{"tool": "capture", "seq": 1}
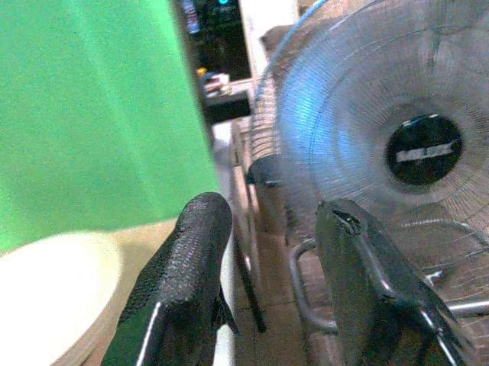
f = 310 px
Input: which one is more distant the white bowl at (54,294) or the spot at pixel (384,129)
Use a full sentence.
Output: When the white bowl at (54,294) and the spot at pixel (384,129) are compared by camera distance, the farther is the spot at pixel (384,129).
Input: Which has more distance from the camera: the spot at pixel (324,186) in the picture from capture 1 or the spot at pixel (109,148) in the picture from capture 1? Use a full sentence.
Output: Comparing the spot at pixel (109,148) in the picture from capture 1 with the spot at pixel (324,186) in the picture from capture 1, the object at greater depth is the spot at pixel (324,186) in the picture from capture 1.
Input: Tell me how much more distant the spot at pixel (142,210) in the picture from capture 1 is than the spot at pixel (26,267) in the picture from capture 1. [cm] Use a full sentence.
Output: The range offset of the spot at pixel (142,210) in the picture from capture 1 beyond the spot at pixel (26,267) in the picture from capture 1 is 8.5 cm.
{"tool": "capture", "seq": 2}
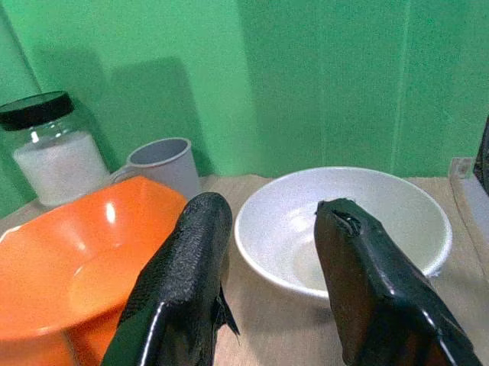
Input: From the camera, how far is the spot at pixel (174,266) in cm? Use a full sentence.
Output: Measured from the camera, the spot at pixel (174,266) is 6.3 cm away.
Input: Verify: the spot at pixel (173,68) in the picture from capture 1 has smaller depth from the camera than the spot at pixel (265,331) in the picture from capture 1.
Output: yes
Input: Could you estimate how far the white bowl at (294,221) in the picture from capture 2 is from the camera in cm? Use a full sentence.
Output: The camera is separated from the white bowl at (294,221) in the picture from capture 2 by 31.4 cm.
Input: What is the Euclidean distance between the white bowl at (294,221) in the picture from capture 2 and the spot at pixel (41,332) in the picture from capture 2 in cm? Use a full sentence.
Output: Measured point to point, the white bowl at (294,221) in the picture from capture 2 and the spot at pixel (41,332) in the picture from capture 2 are 22.8 cm apart.
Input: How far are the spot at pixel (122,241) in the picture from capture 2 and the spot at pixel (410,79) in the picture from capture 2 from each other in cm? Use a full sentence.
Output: The spot at pixel (410,79) in the picture from capture 2 lies at a distance from the spot at pixel (122,241) in the picture from capture 2 of about 35.3 cm.
